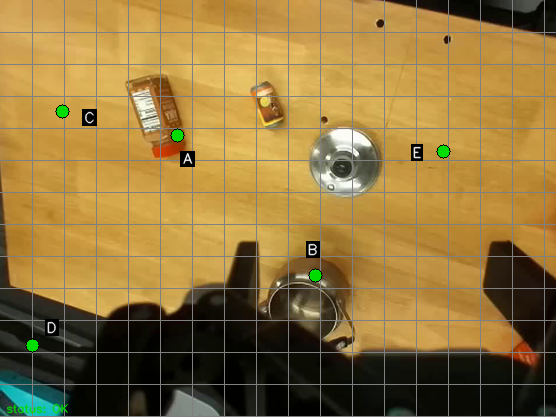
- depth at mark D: 1.247 meters
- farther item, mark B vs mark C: mark C
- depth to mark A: 0.606 meters
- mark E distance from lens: 0.534 meters
